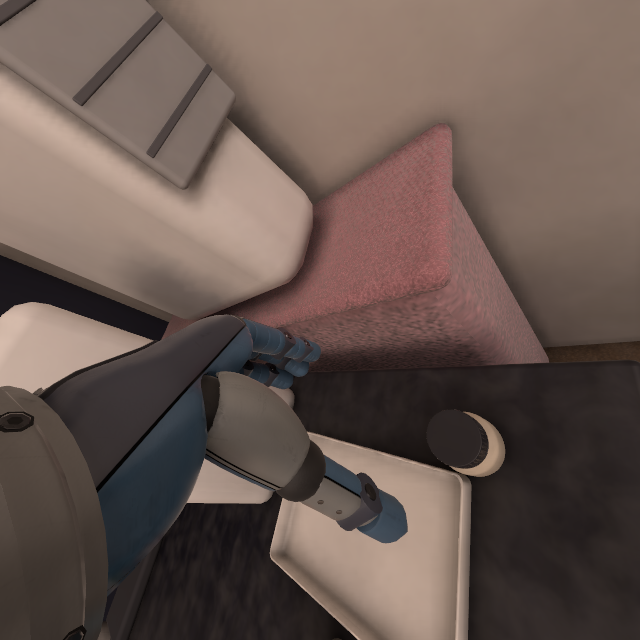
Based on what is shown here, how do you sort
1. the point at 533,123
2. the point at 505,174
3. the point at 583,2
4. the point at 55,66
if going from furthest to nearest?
1. the point at 505,174
2. the point at 533,123
3. the point at 583,2
4. the point at 55,66

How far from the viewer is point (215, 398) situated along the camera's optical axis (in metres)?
0.074

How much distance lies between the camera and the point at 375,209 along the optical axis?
1.379ft

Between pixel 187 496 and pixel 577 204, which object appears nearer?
pixel 187 496

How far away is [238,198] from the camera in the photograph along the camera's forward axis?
382 millimetres

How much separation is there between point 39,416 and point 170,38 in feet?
1.548

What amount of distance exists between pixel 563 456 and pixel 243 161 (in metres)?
0.526

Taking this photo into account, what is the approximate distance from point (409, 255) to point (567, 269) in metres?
0.547

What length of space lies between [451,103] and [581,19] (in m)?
0.133

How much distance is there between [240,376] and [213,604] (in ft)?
2.232

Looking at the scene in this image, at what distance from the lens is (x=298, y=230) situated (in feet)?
1.506

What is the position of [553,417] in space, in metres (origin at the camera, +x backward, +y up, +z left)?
(-0.284, -0.102, -0.245)

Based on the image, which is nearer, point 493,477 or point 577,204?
point 493,477

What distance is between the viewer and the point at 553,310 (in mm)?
776

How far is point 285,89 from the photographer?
0.405 meters

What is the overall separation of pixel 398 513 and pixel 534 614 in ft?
0.923

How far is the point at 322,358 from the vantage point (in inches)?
29.13

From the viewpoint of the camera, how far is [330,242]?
0.473 m

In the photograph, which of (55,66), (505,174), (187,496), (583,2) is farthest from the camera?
(505,174)

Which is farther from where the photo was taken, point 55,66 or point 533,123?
point 533,123

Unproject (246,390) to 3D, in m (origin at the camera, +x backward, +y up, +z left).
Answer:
(-0.078, -0.020, 0.021)

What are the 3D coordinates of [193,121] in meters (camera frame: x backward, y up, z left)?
(-0.330, 0.242, 0.154)

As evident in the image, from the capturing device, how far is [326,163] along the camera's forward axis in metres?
0.501
